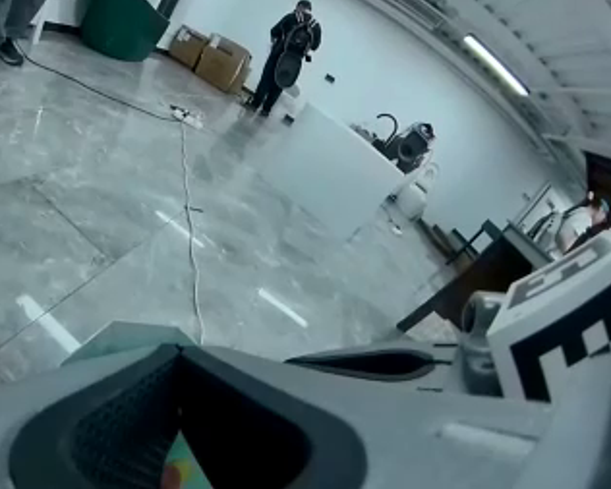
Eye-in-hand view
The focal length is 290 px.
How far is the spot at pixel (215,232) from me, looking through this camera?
42.9in
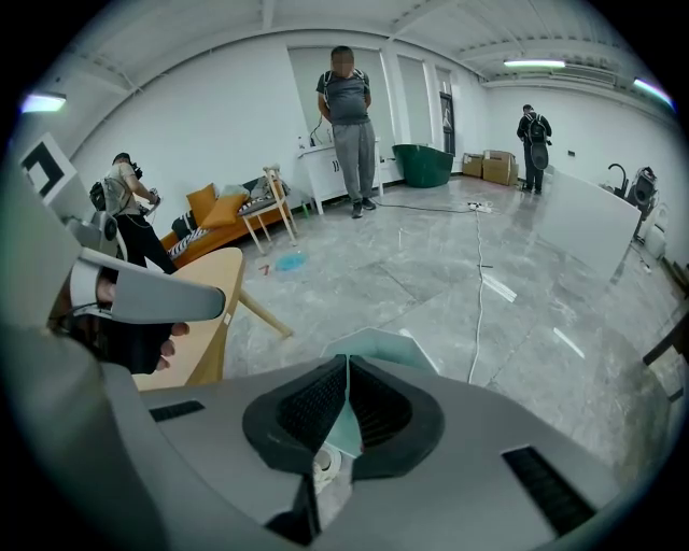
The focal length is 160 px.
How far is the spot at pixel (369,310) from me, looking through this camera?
27.9in
